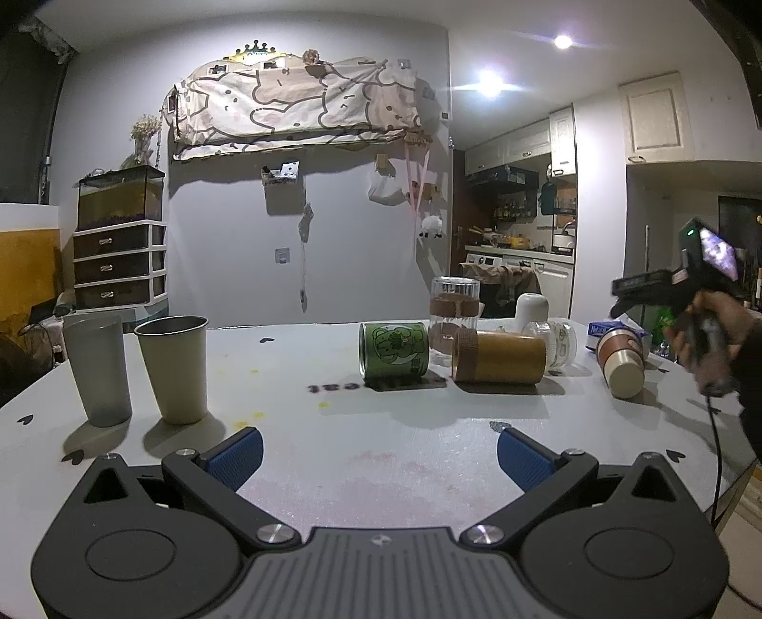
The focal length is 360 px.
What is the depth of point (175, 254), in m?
1.138
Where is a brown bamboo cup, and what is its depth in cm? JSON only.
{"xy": [498, 358], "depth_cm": 42.5}
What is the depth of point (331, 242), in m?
1.263
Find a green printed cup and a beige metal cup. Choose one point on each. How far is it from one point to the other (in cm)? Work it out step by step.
Green printed cup: pixel (393, 350), depth: about 43.5 cm
Beige metal cup: pixel (175, 368), depth: about 30.2 cm
Offset across the image: about 21.3 cm
Depth offset = 43.5 - 30.2 = 13.3 cm
Total distance = sqrt(offset across the image^2 + depth offset^2) = sqrt(21.3^2 + 13.3^2) = 25.1 cm
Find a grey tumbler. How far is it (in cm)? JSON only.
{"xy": [98, 369], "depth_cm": 28.2}
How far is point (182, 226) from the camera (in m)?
1.114
